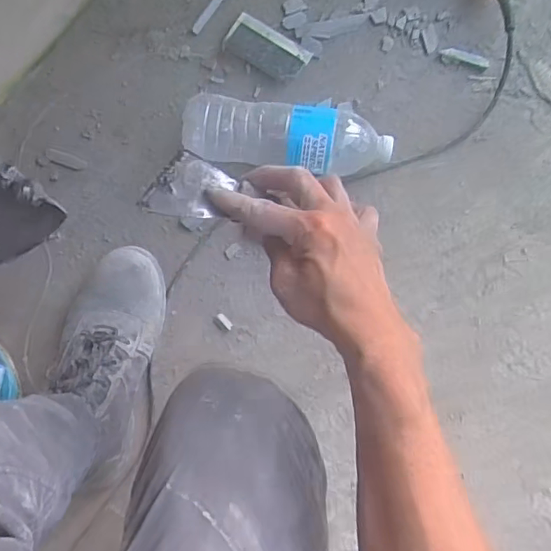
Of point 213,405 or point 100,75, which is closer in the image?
point 213,405

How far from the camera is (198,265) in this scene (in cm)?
68.4

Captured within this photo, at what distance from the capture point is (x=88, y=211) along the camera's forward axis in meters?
0.693

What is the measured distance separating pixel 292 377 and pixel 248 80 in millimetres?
396

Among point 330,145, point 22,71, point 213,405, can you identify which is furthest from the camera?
point 22,71

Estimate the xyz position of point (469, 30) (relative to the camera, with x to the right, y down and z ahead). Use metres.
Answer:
(0.257, -0.325, 0.709)

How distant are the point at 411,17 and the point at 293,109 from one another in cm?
23.5

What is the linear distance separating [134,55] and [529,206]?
1.825 ft

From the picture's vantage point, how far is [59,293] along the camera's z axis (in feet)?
2.248

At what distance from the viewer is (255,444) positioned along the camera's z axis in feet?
1.301

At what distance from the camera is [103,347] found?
58.0 centimetres

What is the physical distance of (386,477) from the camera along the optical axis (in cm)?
33.9

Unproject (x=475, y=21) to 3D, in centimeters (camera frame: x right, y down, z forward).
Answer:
(26.6, -34.0, 71.5)

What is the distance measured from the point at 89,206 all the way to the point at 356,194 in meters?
0.349

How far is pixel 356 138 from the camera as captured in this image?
635 mm

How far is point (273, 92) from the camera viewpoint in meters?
0.709

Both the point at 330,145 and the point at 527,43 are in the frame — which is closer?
the point at 330,145

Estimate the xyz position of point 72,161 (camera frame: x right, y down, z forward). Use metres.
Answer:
(-0.272, -0.153, 0.705)

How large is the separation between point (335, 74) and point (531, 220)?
0.314 m

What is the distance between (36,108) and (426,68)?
1.719 ft

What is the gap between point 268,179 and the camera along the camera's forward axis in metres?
0.412

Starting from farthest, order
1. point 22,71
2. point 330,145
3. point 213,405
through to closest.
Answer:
point 22,71 → point 330,145 → point 213,405
